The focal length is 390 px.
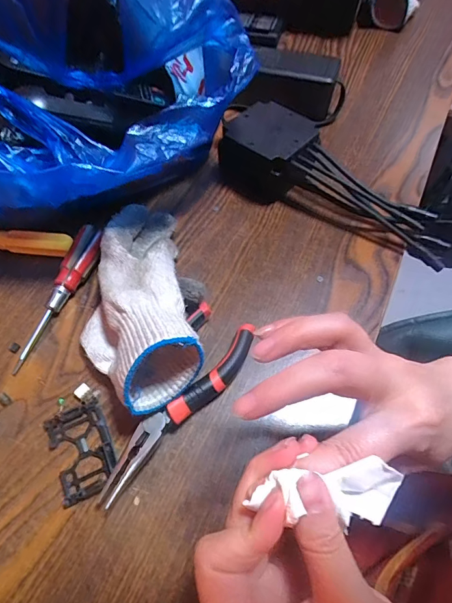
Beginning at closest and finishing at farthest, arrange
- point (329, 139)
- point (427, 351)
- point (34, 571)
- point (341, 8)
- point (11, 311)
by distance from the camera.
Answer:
point (34, 571) → point (11, 311) → point (329, 139) → point (427, 351) → point (341, 8)

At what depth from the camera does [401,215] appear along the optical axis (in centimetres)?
36.2

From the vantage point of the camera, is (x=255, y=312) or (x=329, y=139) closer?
(x=255, y=312)

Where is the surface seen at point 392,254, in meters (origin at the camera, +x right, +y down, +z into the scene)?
(0.152, -0.042, 0.367)

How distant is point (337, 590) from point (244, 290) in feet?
0.783

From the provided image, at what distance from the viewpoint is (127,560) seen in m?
0.235

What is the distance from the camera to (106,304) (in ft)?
0.942

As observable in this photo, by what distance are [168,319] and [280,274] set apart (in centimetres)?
13.4

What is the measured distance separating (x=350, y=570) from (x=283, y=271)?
0.250 meters

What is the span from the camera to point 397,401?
0.570 feet

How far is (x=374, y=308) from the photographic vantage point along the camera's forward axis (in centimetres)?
33.7

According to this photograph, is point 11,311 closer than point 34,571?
No

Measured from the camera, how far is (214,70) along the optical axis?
1.227 feet

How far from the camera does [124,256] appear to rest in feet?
1.009

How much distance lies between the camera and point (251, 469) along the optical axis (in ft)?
0.546

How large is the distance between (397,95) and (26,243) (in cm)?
44.9

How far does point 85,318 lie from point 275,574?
24.0 cm

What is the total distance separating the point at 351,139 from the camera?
0.449 metres

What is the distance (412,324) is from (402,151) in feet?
0.706

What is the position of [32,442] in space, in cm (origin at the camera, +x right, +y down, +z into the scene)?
(-13.8, 10.1, 27.3)

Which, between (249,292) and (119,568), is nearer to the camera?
(119,568)

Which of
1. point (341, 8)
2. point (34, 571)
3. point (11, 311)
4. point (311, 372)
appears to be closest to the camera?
point (311, 372)

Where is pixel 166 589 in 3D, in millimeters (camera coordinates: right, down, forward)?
(-36, 173, 228)
